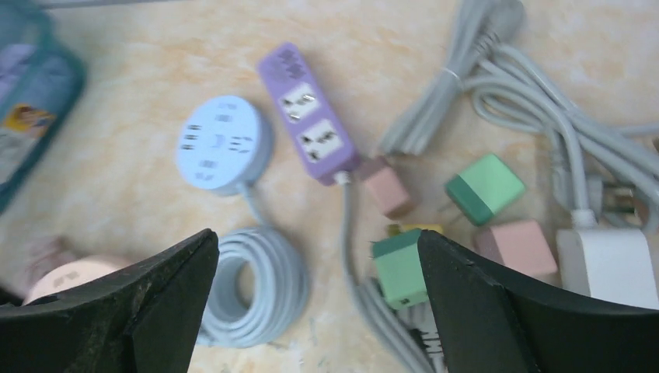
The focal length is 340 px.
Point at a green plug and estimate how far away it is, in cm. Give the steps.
Location: (400, 269)
Edges: (395, 235), (412, 305)
Apparent size = sqrt((412 - 395)**2 + (305 - 235)**2) = 72 px
Actual size ~ 4.9 cm
Depth = focal length * actual size / apparent size = 340 * 4.9 / 72 = 23.1 cm
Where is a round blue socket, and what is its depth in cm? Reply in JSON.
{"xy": [224, 145], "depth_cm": 35.6}
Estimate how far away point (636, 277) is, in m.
0.183
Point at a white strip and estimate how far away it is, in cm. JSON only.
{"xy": [609, 263], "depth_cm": 18.7}
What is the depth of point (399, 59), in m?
0.341
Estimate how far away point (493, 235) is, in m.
0.246
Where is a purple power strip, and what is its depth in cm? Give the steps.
Location: (312, 123)
Edges: (286, 126), (328, 102)
Apparent size = sqrt((328 - 286)**2 + (126 - 102)**2) = 48 px
Actual size ~ 4.8 cm
Depth = focal length * actual size / apparent size = 340 * 4.8 / 48 = 34.0 cm
